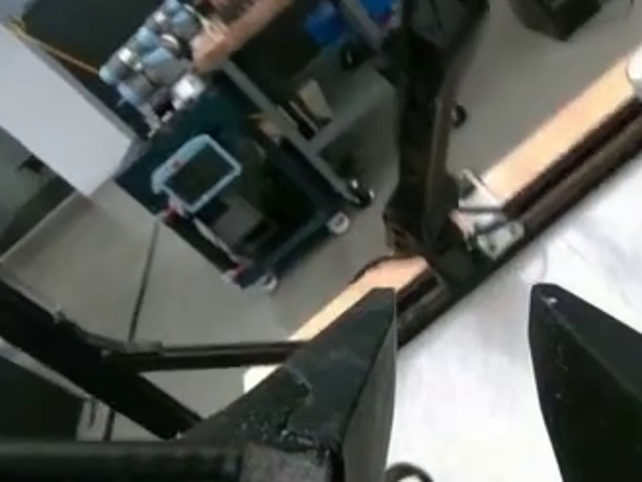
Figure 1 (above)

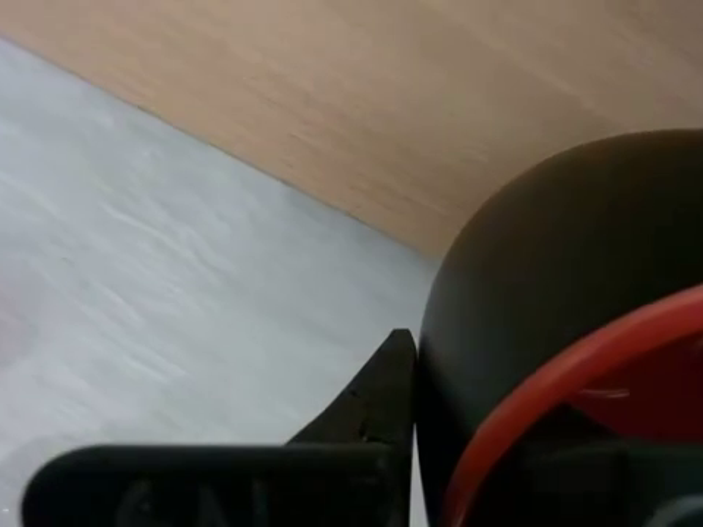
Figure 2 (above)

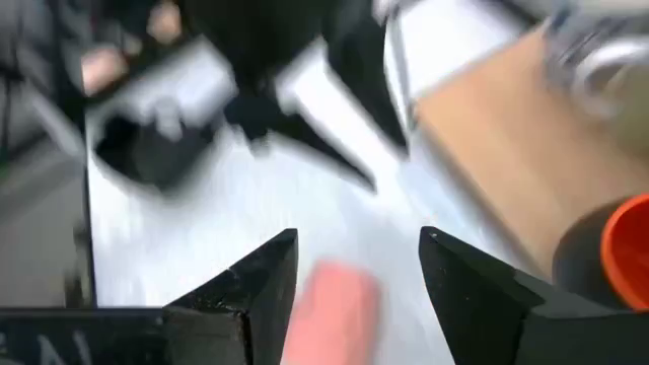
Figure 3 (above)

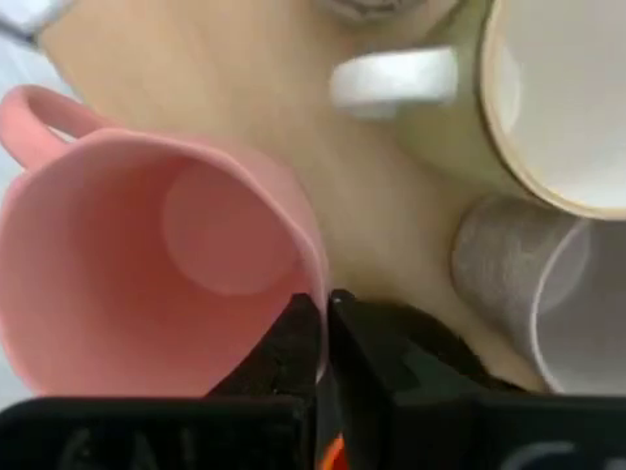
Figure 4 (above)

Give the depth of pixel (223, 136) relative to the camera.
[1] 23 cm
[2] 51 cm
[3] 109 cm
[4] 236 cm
1
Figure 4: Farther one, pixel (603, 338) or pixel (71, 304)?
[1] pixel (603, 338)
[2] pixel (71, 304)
1
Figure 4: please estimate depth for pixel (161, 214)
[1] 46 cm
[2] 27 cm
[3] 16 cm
3
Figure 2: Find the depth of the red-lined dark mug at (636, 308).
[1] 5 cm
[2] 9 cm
1
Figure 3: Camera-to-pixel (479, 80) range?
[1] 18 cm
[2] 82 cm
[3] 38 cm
3
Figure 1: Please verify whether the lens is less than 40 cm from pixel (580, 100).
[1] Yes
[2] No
2
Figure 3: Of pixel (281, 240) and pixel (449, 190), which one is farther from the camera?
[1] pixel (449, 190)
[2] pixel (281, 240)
1
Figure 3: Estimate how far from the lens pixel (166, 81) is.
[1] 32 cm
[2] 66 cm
2
